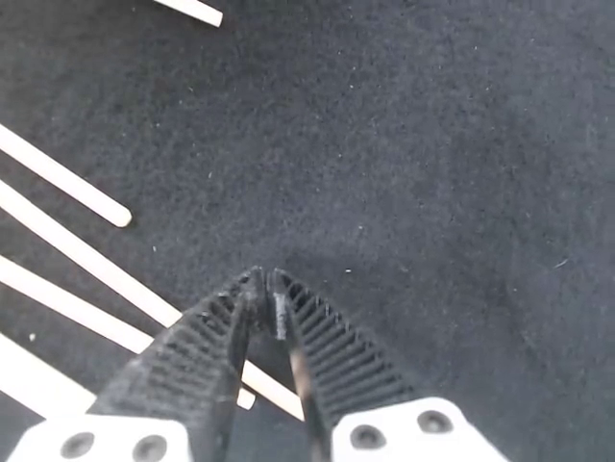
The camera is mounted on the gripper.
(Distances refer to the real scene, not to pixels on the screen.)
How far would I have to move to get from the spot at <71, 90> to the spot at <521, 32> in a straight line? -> About 169 mm.
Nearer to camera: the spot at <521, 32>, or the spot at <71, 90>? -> The spot at <71, 90>.
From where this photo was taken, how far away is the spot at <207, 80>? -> About 153 mm.
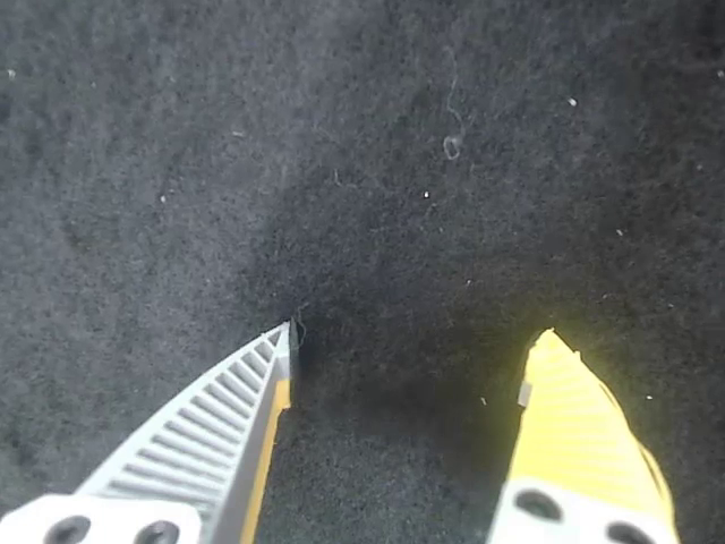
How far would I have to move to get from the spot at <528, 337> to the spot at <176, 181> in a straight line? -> About 93 mm.
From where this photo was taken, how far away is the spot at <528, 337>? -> About 126 mm.
